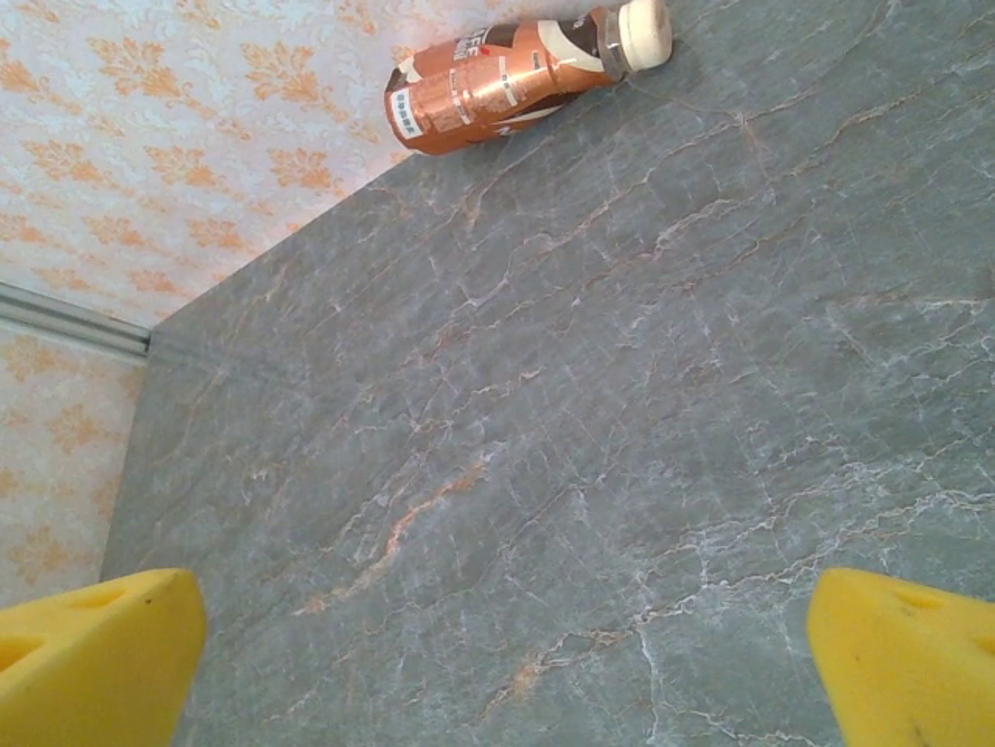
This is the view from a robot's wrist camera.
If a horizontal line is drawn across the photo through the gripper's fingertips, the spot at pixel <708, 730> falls below it.
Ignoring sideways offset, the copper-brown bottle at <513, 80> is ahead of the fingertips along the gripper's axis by 0.289 metres.
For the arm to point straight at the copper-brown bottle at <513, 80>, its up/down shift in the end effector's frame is 0.069 metres up.
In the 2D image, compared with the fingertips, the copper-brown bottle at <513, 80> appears higher.
